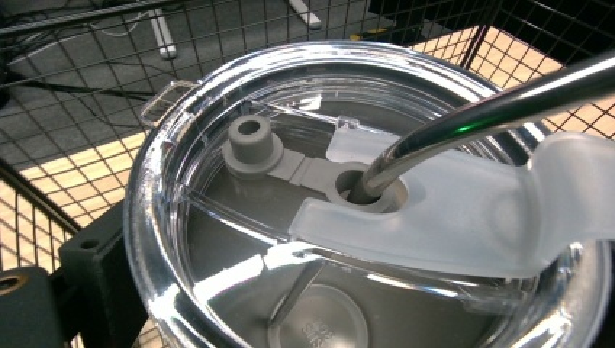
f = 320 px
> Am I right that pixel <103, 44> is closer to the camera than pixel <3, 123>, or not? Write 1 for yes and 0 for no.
0
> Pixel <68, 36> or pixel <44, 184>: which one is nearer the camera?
pixel <44, 184>
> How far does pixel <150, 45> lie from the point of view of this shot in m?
~1.53 meters
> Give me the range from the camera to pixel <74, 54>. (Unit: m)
~1.49 meters
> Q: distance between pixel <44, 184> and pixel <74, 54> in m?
~1.62 meters
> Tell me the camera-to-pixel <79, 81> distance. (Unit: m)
~1.37 meters
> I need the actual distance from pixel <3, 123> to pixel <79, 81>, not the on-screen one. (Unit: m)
~0.31 meters
